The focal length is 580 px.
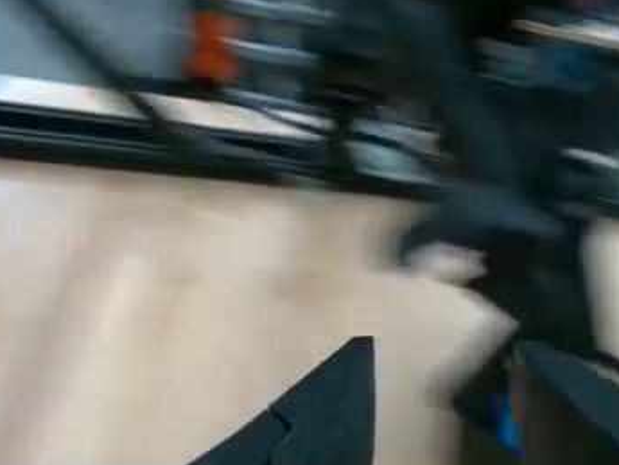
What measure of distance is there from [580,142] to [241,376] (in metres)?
0.225

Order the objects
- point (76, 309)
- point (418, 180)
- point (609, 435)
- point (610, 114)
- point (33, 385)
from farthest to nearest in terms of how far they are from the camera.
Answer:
point (418, 180)
point (76, 309)
point (33, 385)
point (610, 114)
point (609, 435)

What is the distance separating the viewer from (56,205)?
46.9 centimetres

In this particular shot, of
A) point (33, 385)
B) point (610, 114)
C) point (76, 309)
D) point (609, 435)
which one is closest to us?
point (609, 435)

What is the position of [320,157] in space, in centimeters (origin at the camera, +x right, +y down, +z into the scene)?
(1.2, -7.0, 55.2)

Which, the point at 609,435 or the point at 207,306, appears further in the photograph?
the point at 207,306

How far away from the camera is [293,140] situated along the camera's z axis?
571 millimetres

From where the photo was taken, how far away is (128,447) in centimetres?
29.6

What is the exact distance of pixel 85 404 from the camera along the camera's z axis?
315 millimetres

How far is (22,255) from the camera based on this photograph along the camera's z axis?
414mm

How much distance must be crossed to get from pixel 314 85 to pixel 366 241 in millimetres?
148

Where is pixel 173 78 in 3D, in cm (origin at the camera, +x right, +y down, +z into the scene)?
(-54.6, -62.8, 250.2)

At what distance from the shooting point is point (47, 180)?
0.497 m

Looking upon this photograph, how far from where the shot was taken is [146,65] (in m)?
2.579

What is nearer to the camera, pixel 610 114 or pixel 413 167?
pixel 610 114

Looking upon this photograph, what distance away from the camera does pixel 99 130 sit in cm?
55.1

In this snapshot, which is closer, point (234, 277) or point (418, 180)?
point (234, 277)

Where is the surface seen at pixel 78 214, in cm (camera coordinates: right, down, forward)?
(-17.2, -1.3, 46.3)

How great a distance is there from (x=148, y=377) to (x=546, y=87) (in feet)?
0.863

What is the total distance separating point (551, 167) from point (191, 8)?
7.564 ft

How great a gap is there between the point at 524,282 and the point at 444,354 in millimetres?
133

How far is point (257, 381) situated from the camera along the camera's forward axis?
34.1 centimetres

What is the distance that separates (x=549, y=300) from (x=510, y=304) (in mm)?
20
